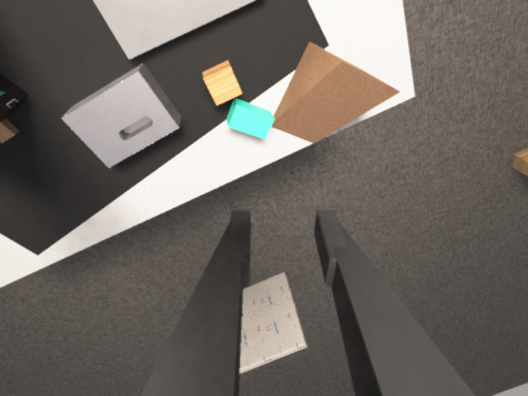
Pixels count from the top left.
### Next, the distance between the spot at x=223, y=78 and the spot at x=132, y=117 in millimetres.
122 millimeters.

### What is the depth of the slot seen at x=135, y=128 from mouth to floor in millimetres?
22 millimeters.

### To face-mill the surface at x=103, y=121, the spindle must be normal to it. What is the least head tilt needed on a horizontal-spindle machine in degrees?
90°.

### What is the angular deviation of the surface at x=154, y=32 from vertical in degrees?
90°.

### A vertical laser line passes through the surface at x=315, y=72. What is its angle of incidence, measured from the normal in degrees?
90°.

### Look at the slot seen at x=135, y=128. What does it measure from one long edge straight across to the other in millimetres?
14 millimeters.

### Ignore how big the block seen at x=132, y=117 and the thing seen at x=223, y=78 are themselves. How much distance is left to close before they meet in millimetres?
56 millimeters.

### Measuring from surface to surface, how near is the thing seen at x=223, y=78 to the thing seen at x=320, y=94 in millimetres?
63 millimeters.

